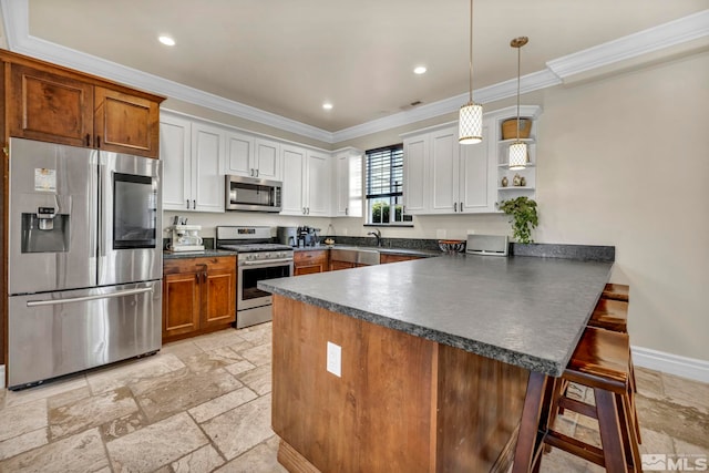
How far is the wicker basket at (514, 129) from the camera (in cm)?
316.4
